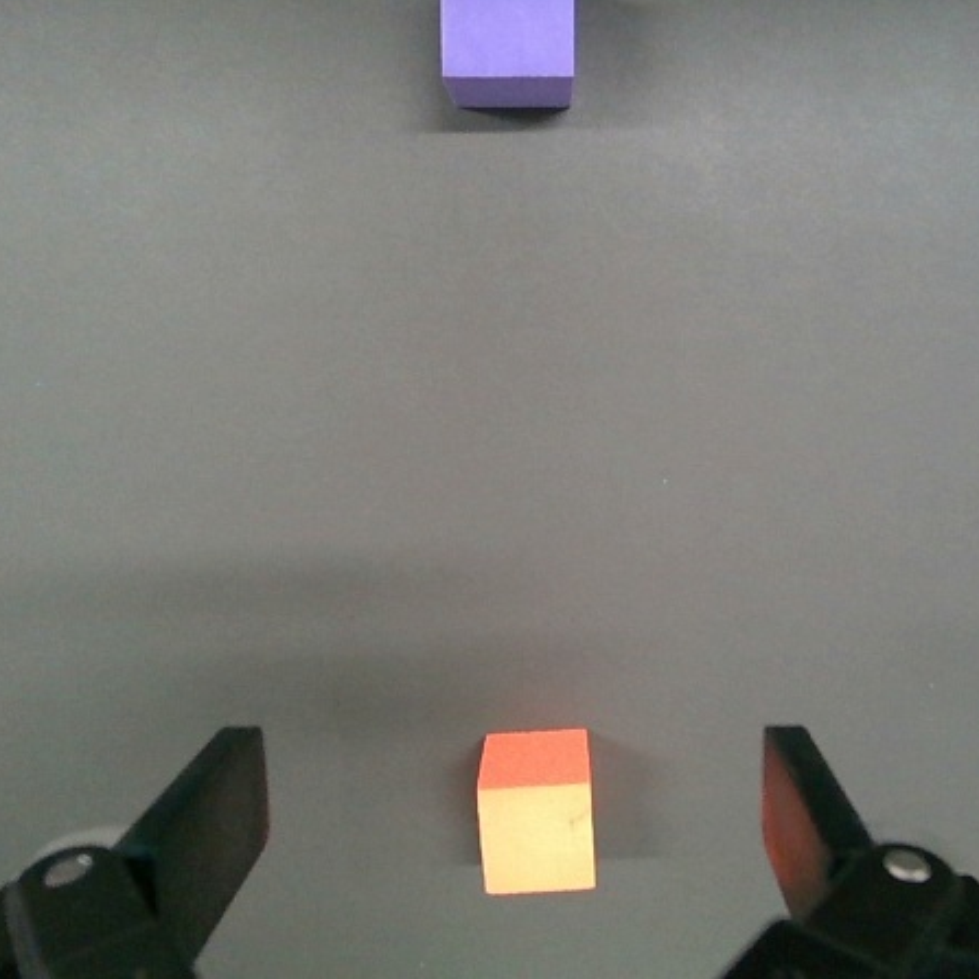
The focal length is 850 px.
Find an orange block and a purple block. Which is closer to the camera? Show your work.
Orange block: pixel (537, 815), depth: about 45.2 cm
Purple block: pixel (507, 20), depth: about 38.7 cm
Compare the depths: 38.7 < 45.2
Closer: purple block
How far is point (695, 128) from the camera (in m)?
0.45
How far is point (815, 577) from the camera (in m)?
0.49
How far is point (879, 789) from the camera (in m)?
0.51
